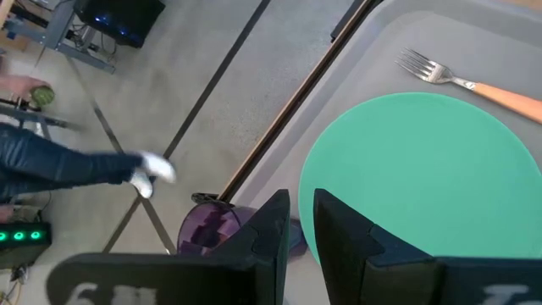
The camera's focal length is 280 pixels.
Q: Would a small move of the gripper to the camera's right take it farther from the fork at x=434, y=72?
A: no
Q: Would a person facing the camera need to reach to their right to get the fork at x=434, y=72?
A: no
